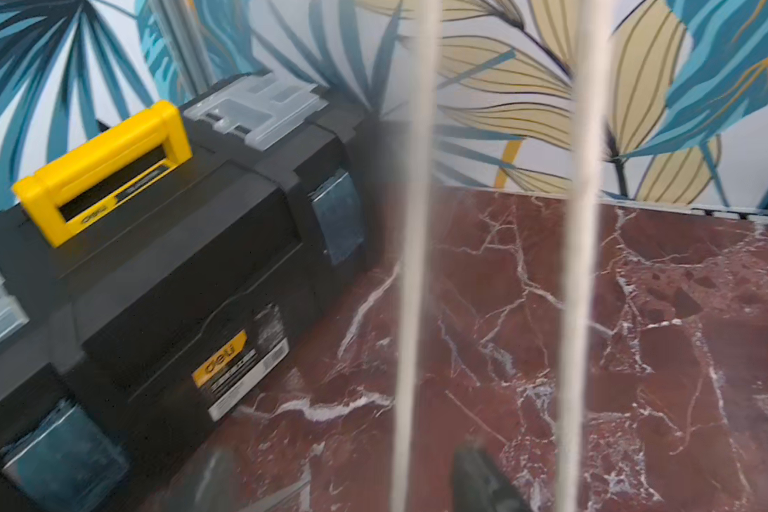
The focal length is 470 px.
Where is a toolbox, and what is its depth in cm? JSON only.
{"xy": [48, 361], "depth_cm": 28.5}
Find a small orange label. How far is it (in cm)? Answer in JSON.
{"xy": [212, 367], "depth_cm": 38.0}
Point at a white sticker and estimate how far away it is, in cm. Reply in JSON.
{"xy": [273, 359], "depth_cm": 43.8}
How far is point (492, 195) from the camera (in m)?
0.574
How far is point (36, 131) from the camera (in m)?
0.522
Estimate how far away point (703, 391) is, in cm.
36.7
